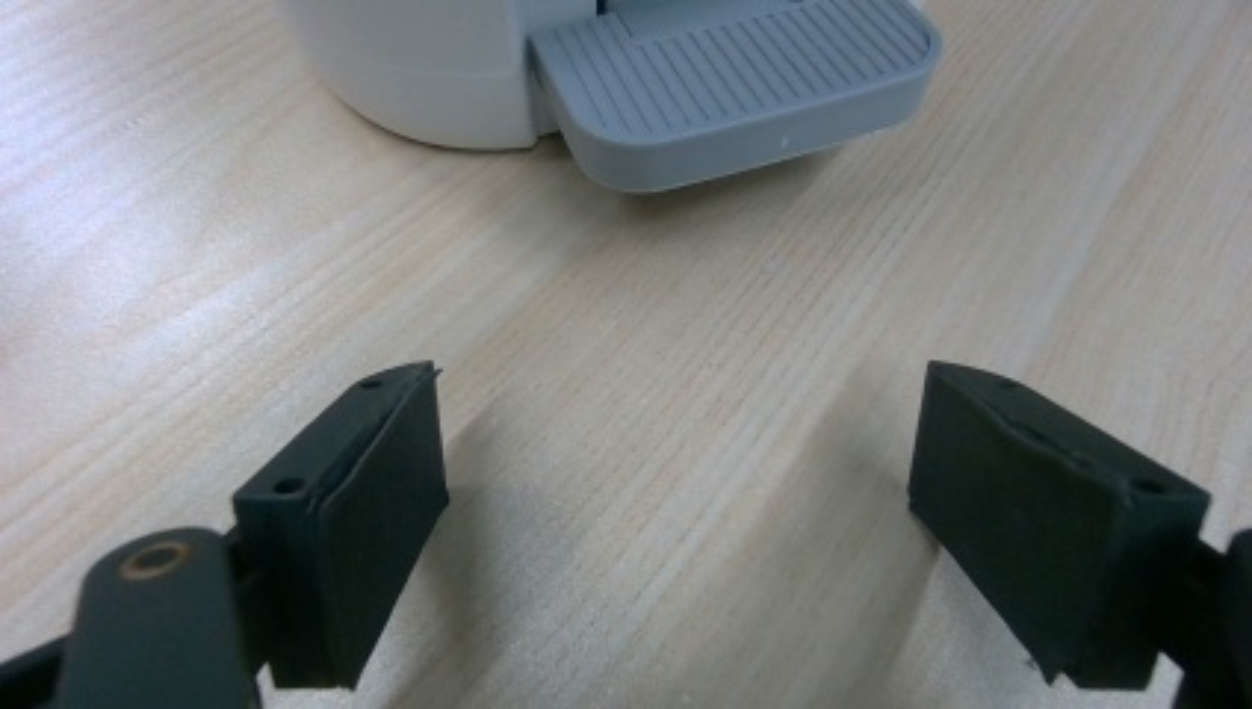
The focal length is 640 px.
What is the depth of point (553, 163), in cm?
14.3
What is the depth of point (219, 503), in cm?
10.5
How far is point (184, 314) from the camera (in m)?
0.123
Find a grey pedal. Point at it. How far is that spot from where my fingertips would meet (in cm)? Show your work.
Where the fingertips would meet: at (680, 397), depth ~ 11.4 cm
Grey pedal: at (701, 90), depth ~ 11.3 cm
Ahead = object depth - fingertip depth = 11.3 - 11.4 = -0.1 cm
Right of the fingertips ~ 0.4 cm
Down from the fingertips ~ -5.4 cm
Total distance = sqrt(ahead**2 + right**2 + down**2) = sqrt((-0.1)**2 + 0.4**2 + (-5.4)**2) = 5.4 cm
